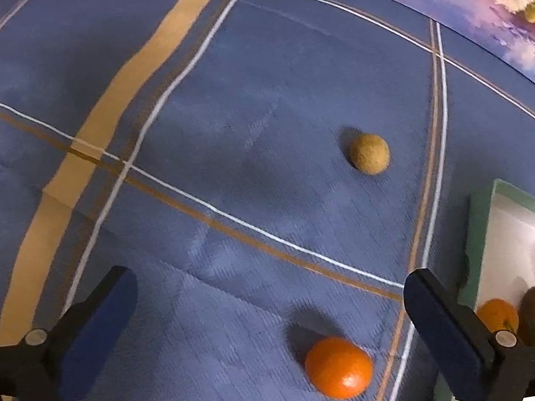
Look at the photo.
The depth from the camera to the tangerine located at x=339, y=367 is 130 mm.
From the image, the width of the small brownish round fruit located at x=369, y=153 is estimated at 28 mm.
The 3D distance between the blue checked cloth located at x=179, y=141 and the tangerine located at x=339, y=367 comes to 158 mm.
